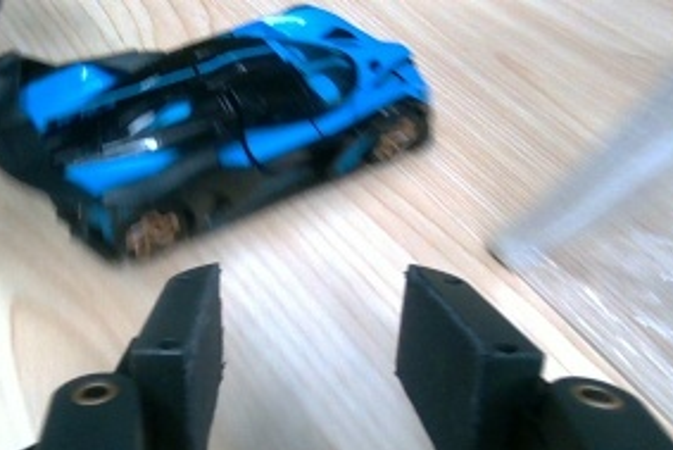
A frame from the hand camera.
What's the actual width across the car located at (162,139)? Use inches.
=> 2.4 in
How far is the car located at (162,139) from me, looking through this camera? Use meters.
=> 0.149 m
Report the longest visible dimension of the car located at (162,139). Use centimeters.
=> 13.8 cm
